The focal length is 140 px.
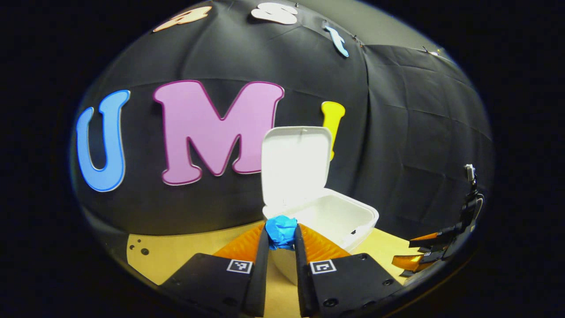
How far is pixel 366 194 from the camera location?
0.724m

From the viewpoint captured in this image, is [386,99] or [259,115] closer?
[259,115]

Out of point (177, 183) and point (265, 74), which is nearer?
point (177, 183)

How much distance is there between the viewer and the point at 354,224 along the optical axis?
0.295m

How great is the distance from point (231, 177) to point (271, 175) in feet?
0.551

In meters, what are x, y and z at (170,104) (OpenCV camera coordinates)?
(-0.286, -0.168, 0.246)

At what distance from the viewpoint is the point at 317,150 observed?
348 mm

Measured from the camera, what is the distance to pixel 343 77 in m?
0.538

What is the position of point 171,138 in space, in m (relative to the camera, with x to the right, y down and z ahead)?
(-0.284, -0.070, 0.276)

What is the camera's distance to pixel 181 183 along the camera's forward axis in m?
0.317

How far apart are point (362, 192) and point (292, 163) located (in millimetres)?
660

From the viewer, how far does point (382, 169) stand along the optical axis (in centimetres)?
64.3

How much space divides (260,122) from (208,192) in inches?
11.33

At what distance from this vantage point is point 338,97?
0.545 metres

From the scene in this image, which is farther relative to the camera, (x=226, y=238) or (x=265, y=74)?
(x=226, y=238)

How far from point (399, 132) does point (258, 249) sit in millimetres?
815

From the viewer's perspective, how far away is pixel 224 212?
1.419ft

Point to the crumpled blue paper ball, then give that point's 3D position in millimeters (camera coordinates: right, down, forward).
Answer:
(281, 230), at (-1, 74, 123)
